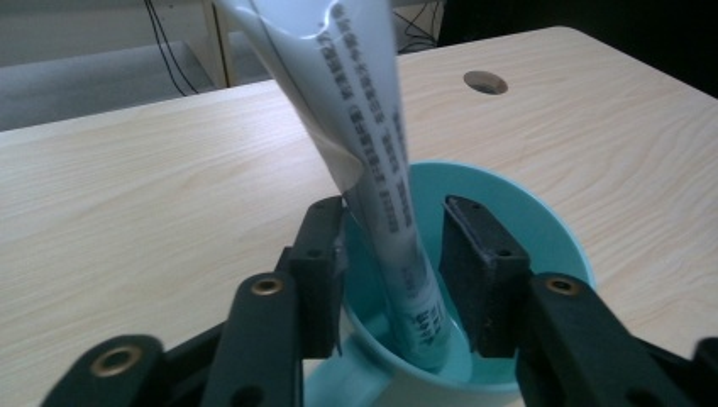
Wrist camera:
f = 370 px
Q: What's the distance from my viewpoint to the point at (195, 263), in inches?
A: 8.7 inches.
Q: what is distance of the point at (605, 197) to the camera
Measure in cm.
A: 29.7 centimetres.
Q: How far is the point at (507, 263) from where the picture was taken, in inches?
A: 2.9 inches.
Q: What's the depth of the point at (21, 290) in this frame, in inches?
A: 7.9 inches.
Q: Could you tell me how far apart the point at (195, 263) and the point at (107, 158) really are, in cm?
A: 12.4 centimetres.
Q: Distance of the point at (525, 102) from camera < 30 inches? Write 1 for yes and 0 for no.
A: 1
